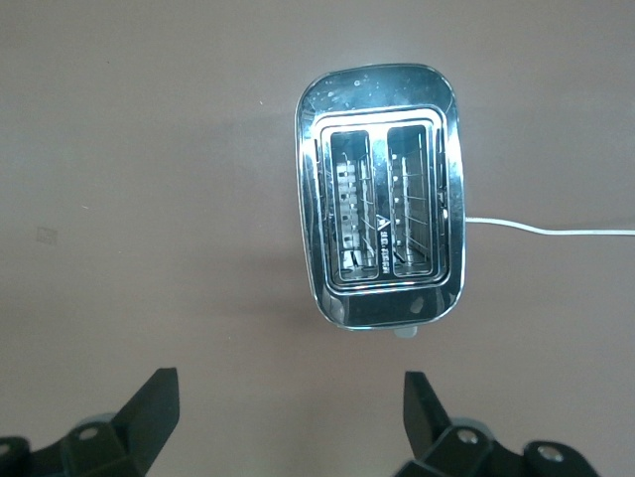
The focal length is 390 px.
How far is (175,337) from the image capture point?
57.4 centimetres

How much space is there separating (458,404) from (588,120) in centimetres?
44.9

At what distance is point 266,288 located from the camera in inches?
22.11

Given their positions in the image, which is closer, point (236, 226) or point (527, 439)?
point (236, 226)

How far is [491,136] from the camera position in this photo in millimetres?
526

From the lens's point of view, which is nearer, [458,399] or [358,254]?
[358,254]

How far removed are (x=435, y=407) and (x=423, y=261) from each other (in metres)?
0.305

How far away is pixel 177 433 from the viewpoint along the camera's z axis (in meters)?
0.599

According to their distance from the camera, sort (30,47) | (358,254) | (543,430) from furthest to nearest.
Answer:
(543,430) → (30,47) → (358,254)

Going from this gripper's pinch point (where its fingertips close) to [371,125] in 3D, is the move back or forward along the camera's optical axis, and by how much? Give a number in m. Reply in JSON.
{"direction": "forward", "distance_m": 0.188}

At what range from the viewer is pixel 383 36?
510mm

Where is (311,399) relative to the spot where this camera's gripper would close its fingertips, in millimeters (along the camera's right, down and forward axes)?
(-3, 185, 424)

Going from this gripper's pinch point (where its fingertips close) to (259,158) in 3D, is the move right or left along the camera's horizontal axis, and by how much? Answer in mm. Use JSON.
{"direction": "left", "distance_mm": 74}

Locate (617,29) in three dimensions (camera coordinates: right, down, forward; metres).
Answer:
(0.393, -0.278, 0.504)

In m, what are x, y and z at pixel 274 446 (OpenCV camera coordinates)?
(-0.072, 0.325, 0.600)

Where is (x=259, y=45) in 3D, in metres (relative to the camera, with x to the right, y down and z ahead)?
(-0.082, -0.262, 0.514)

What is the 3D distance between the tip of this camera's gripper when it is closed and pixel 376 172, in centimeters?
24.2

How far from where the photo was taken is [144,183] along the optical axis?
0.541 meters

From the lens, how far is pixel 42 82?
0.524m

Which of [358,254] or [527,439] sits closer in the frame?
[358,254]

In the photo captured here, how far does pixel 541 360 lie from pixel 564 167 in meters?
0.285

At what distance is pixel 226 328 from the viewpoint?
0.571 meters

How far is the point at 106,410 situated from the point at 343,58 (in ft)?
2.077

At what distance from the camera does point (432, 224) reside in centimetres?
37.7

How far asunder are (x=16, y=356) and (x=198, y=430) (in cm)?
30.1

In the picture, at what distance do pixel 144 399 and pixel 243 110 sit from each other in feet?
1.524

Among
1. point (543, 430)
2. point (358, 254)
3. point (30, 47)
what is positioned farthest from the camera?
point (543, 430)
